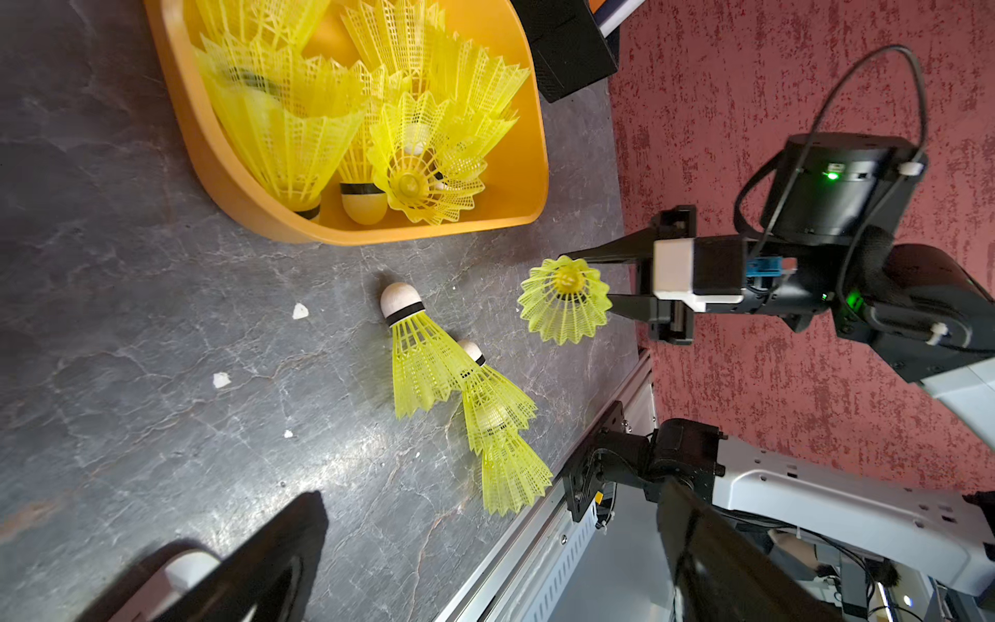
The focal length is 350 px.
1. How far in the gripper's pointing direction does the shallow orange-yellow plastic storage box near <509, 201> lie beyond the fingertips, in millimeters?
The shallow orange-yellow plastic storage box near <509, 201> is 256 millimeters ahead.
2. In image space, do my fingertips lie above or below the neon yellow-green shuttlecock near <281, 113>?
The fingertips appear below the neon yellow-green shuttlecock near <281, 113> in the photo.
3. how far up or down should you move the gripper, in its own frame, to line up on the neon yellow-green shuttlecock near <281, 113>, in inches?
The up/down offset of the neon yellow-green shuttlecock near <281, 113> from the tool axis, in the gripper's own frame, is 4 inches up.
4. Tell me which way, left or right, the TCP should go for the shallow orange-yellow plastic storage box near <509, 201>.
Right!
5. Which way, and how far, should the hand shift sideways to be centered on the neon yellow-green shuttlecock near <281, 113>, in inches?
About 3 inches left.
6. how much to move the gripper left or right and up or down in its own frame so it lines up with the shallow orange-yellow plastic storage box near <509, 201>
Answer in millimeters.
To center the shallow orange-yellow plastic storage box near <509, 201> on the tool axis, the gripper moves 15 millimeters right and 27 millimeters up.
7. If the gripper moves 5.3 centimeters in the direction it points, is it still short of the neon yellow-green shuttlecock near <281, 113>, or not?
yes
